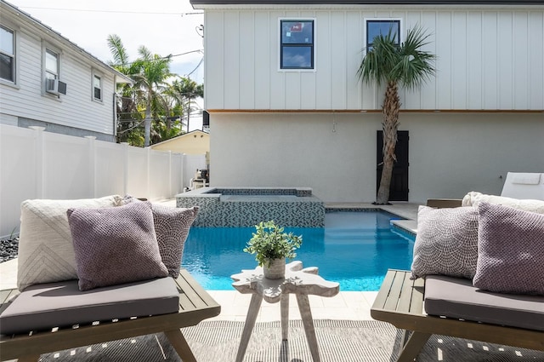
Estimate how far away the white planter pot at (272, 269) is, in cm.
228.7
